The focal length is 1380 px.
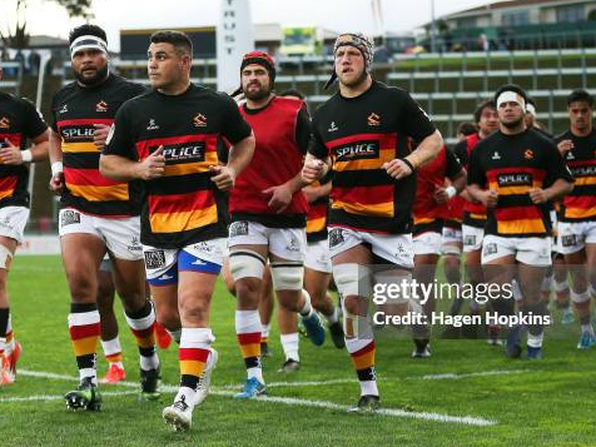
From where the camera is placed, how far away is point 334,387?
10180 millimetres

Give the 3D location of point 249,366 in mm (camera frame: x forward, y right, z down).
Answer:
(9824, -344, 1019)

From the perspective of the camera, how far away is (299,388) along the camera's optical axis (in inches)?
399

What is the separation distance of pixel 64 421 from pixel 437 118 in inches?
1619

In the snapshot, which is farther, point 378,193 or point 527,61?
point 527,61

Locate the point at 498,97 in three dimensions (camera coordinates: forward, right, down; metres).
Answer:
(12.33, 1.80, -1.13)

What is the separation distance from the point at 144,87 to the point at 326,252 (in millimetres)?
3674

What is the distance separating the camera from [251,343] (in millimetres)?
9932

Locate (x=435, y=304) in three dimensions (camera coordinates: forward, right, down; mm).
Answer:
(13810, 1376, 817)

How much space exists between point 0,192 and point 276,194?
85.6 inches

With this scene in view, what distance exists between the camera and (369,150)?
906 centimetres

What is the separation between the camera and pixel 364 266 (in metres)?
8.96

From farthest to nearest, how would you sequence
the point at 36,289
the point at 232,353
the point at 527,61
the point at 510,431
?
the point at 527,61
the point at 36,289
the point at 232,353
the point at 510,431

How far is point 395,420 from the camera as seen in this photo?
831 centimetres

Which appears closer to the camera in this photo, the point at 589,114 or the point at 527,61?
the point at 589,114

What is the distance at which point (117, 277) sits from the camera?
942 centimetres

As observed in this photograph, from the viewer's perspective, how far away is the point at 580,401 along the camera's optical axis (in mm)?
9237

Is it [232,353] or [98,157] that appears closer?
[98,157]

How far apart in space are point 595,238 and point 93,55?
6394mm

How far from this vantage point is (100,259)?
9.35 metres

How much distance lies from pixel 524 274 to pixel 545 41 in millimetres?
50473

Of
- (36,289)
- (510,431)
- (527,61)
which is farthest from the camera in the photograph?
(527,61)

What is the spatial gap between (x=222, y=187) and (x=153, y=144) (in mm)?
497
